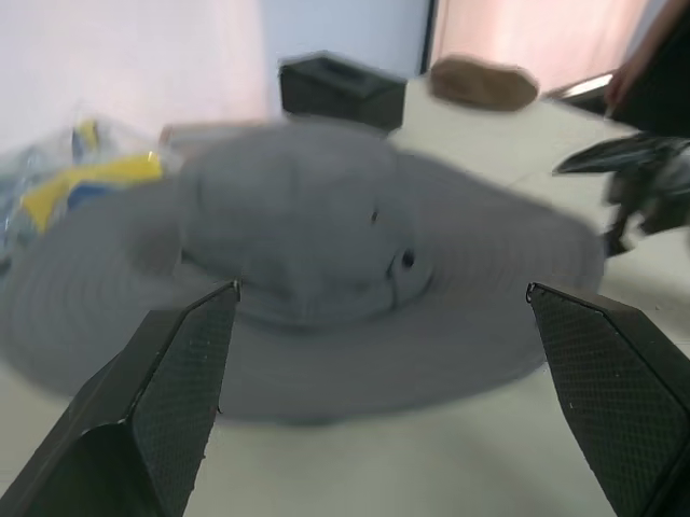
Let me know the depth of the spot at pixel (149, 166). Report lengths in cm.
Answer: 47.9 cm.
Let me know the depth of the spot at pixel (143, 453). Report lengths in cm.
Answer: 6.0 cm.
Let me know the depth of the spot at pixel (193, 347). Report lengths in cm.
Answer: 7.8 cm.
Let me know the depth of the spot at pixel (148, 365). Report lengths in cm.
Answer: 6.5 cm.
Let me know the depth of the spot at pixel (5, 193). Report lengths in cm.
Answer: 38.5 cm.
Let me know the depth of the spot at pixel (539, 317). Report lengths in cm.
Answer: 10.2 cm.
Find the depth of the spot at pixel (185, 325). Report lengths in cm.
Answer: 7.5 cm.
